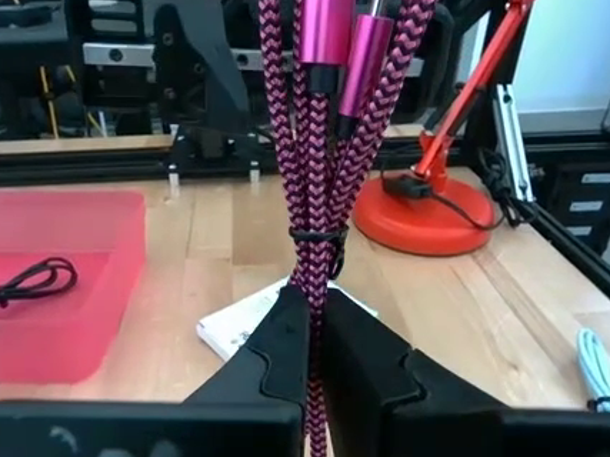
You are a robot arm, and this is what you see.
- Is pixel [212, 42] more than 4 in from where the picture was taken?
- yes
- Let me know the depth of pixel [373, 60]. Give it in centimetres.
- around 8.7 cm
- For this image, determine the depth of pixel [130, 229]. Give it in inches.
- around 15.0 in
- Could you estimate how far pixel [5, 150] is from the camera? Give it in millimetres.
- around 656 mm
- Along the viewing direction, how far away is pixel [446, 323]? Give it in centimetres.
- around 39.1 cm
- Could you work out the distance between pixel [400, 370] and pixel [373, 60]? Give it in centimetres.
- around 5.5 cm
